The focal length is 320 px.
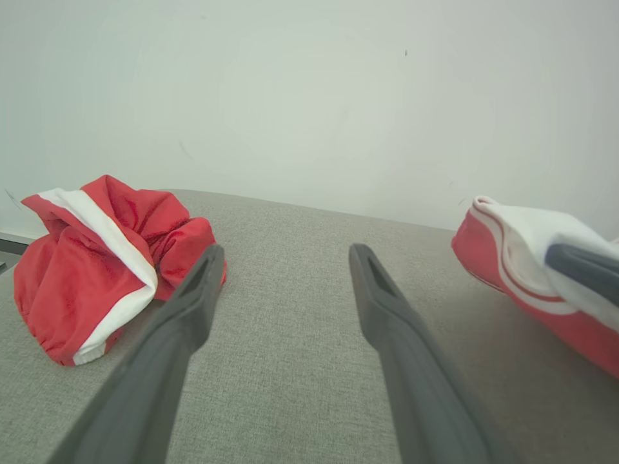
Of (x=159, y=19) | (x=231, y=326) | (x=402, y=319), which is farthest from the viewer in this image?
(x=159, y=19)

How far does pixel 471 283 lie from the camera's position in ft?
1.12

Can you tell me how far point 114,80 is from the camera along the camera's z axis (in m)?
0.56

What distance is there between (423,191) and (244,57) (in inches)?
16.65

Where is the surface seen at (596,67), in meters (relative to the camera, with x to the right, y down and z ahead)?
(0.479, -0.275, 0.530)

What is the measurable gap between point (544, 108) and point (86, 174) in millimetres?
916

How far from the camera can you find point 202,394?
0.20m

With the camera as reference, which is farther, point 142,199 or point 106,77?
point 106,77

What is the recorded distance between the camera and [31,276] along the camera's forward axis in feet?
0.70

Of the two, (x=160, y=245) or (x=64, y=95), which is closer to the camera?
(x=160, y=245)

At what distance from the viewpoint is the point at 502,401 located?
0.23 metres

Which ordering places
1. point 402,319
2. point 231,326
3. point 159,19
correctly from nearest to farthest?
point 402,319 < point 231,326 < point 159,19

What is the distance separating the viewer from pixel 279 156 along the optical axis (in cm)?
61.5

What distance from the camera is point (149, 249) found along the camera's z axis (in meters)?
0.26

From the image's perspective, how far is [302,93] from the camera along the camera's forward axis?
0.56m

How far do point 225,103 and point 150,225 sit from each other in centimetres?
40.2

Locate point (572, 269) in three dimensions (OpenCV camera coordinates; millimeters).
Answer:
(102, 15, 128)

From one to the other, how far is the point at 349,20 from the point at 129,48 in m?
0.40

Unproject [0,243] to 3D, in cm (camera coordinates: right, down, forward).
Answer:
(-81.9, 3.2, 74.0)

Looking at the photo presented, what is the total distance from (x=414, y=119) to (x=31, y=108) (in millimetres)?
780

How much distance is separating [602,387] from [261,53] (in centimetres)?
60.7

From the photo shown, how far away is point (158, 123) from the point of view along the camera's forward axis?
59.5 cm

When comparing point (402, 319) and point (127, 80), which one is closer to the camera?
point (402, 319)
